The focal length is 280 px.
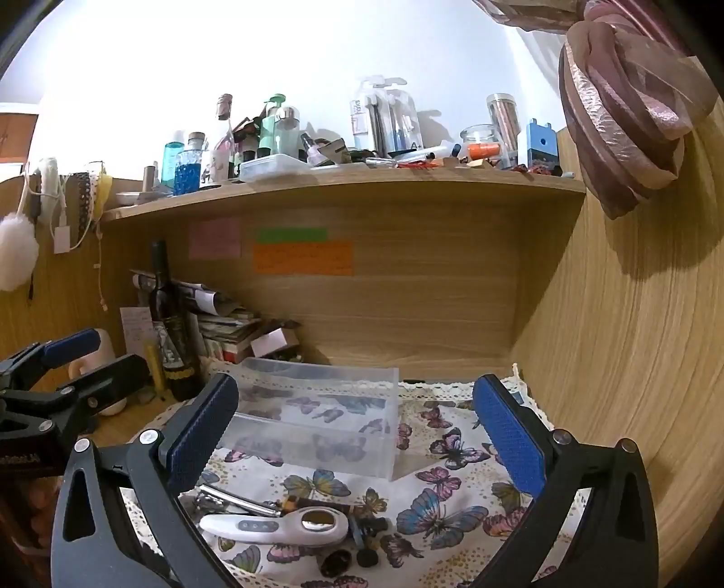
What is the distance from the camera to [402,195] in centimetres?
37.0

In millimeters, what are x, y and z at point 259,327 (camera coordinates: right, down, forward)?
(-189, 53, 533)

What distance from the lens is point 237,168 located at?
1.207ft

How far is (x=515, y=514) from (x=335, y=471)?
0.720 ft

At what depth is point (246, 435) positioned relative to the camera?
0.985 ft

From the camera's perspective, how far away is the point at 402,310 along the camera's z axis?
1.701 feet

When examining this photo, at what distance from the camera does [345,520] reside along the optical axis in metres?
0.20

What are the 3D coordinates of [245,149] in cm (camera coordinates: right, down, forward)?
(-21.1, -29.0, 45.1)

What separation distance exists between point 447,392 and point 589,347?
0.27 meters

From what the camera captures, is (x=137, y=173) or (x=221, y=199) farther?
(x=137, y=173)

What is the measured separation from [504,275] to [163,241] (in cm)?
61.1

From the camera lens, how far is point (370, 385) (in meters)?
0.48

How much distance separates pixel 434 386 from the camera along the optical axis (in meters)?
0.46

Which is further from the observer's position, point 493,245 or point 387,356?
point 387,356

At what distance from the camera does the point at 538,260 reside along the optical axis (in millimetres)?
374

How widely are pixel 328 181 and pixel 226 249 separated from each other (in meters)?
0.37

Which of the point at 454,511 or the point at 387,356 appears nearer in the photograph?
the point at 454,511

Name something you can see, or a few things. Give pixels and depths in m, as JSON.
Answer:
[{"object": "white thermometer", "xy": [276, 527], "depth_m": 0.192}]
